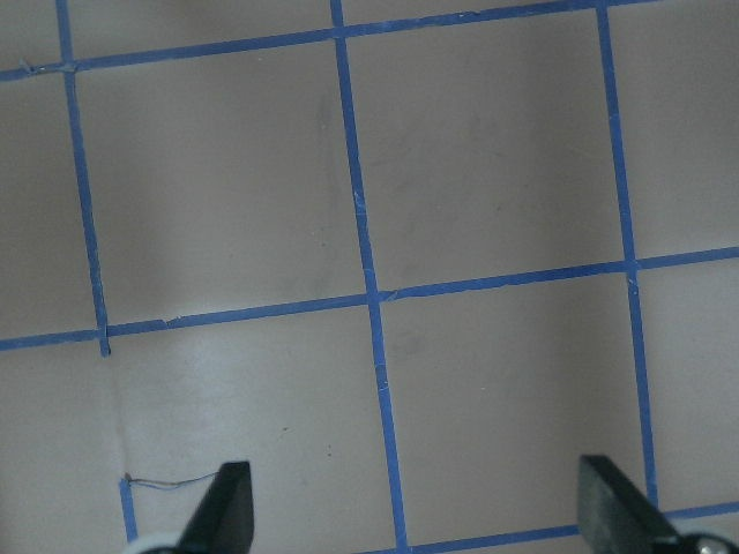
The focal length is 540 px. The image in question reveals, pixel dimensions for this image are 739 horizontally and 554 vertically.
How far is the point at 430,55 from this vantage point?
18.91 inches

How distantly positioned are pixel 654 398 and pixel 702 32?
33.7 centimetres

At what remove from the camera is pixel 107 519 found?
0.493 meters

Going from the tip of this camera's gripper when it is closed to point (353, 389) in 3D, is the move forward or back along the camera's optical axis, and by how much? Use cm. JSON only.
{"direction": "forward", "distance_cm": 33.2}

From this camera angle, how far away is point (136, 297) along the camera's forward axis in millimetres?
485

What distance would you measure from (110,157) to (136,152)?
0.079 feet

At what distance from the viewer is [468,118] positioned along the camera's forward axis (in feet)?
1.585

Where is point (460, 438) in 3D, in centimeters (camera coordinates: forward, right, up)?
(49.5, 8.1, -14.8)

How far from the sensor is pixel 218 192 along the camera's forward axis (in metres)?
0.483

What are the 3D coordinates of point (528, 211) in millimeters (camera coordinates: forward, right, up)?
(488, 142, 59)

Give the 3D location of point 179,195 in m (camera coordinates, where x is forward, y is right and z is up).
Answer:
(0.482, -0.173, 0.073)

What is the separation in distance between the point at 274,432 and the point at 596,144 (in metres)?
0.393

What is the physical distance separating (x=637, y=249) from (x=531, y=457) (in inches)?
8.45

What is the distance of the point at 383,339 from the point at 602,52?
12.83 inches

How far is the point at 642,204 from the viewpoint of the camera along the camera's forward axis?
48.9 cm

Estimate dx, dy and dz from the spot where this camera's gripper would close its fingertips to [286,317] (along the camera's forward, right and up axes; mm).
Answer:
(328, -89, 20)

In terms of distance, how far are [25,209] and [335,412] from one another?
0.334 m

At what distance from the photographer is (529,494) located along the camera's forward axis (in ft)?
1.635

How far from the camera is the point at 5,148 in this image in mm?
478

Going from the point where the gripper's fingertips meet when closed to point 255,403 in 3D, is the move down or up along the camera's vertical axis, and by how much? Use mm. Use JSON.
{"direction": "down", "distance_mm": 58}

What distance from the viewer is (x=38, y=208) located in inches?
18.93

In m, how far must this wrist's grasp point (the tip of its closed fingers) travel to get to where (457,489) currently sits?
0.371
